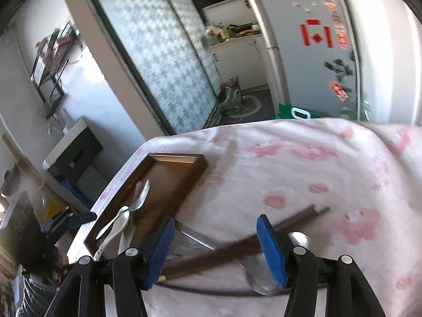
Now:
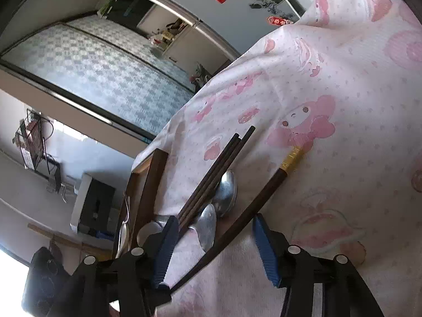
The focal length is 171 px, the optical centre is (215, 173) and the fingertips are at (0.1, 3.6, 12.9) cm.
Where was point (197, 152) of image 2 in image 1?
[256, 190]
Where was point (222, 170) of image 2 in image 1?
[290, 226]
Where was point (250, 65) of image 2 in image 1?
[325, 137]
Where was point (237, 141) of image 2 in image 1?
[312, 211]
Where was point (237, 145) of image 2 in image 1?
[311, 214]
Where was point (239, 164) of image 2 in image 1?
[307, 229]
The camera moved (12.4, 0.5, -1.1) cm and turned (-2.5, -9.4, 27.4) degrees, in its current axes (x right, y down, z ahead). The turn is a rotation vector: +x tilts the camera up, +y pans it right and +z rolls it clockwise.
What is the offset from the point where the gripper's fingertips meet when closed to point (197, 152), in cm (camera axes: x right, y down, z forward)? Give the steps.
In image 1: (256, 190)
Lens distortion: small
With the camera's turn undone = (256, 190) rotated by (2.5, 9.4, -27.4) degrees = (288, 155)
Parallax in x = 288 - 197 = 91 px
Pixels from centre = 288 - 215 = 73 px
Depth = (focal length * move right - pixels from centre * move ahead) / parallax = (171 * 12.4 - 73 * (-1.1)) / 91 = (2120.4 - (-80.3)) / 91 = 2200.7 / 91 = 24.2 cm
Right of the camera = (x - centre x) * depth / focal length = (197 - 215) * 24.2 / 171 = -2.5 cm
Down from the camera = (y - centre y) * depth / focal length = (152 - 173) * 24.2 / 171 = -3.0 cm
From the fingertips = (right, down, depth) - fingertips = (-2.5, -3.0, 24.2) - (0.1, 3.6, 12.9) = (-2.6, -6.6, 11.3) cm
Between the fingers? no
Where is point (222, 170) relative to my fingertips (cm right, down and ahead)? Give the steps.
In image 1: (290, 226)
Lens distortion: too large to triangulate
Estimated depth ≈ 16.6 cm
Right of the camera = (x - centre x) * depth / focal length = (222 - 215) * 16.6 / 171 = 0.7 cm
Down from the camera = (y - centre y) * depth / focal length = (170 - 173) * 16.6 / 171 = -0.3 cm
From the fingertips = (right, down, depth) - fingertips = (0.7, -0.3, 16.6) - (0.1, 3.6, 12.9) = (0.6, -3.9, 3.7) cm
Between the fingers? no
